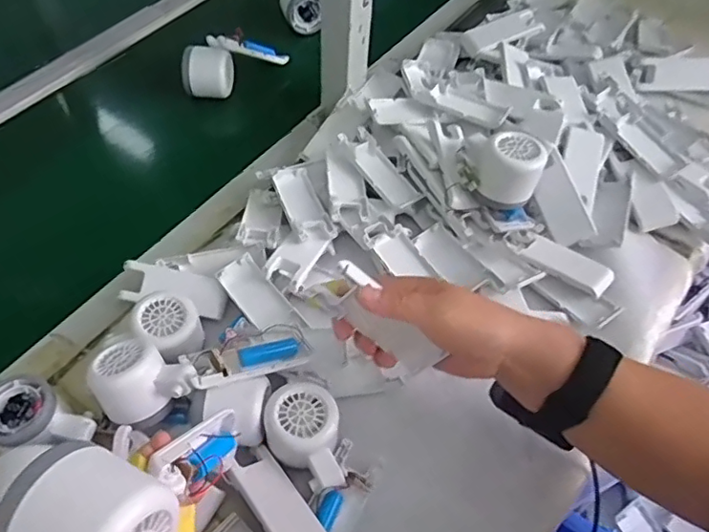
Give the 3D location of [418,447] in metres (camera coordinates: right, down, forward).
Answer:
(0.051, 0.151, 0.464)

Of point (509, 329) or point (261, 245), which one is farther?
point (261, 245)

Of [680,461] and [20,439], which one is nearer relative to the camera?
[680,461]

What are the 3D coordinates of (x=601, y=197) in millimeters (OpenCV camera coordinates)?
(245, -67, 605)

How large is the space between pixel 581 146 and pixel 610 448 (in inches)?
13.38

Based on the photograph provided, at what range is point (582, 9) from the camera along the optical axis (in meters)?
0.809

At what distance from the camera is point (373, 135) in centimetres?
63.8

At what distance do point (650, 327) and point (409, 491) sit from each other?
27.6 centimetres

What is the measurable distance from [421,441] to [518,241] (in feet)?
0.772

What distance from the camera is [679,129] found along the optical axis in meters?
0.680

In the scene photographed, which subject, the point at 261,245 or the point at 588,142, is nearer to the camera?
the point at 261,245

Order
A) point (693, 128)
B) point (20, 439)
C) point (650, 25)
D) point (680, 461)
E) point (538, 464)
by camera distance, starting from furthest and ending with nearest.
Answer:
1. point (650, 25)
2. point (693, 128)
3. point (538, 464)
4. point (20, 439)
5. point (680, 461)

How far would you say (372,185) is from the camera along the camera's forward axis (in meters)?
0.597

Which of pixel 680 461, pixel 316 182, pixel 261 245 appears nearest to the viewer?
pixel 680 461

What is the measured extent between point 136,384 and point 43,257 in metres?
0.282

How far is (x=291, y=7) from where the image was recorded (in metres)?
0.803

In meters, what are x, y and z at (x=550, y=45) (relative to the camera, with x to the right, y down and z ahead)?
(0.242, -0.274, 0.767)

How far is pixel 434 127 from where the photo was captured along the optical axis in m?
0.606

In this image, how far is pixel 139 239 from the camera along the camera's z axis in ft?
2.148

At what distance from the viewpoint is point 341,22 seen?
24.54 inches

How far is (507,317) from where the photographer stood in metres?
0.388

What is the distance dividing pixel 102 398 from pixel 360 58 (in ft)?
1.517

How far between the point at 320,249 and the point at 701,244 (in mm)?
385
